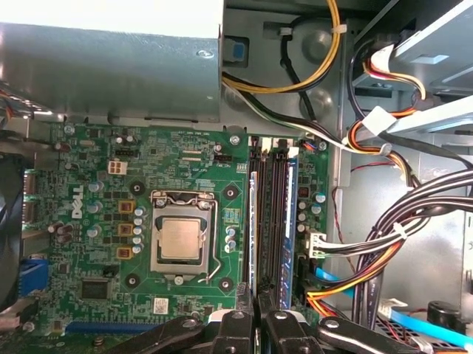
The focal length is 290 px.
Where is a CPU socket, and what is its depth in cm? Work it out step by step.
Position in the image: (185, 215)
Endpoints: (183, 278), (184, 191)
Apparent size = √((184 − 183)² + (278 − 191)²) = 87 px
Real size ≈ 7.0 cm
Distance from the camera = focal length × real size ÷ apparent size = 290 × 7.0 ÷ 87 = 23.3 cm
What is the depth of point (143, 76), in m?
0.14
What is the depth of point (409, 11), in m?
0.18
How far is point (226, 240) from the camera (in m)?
0.24
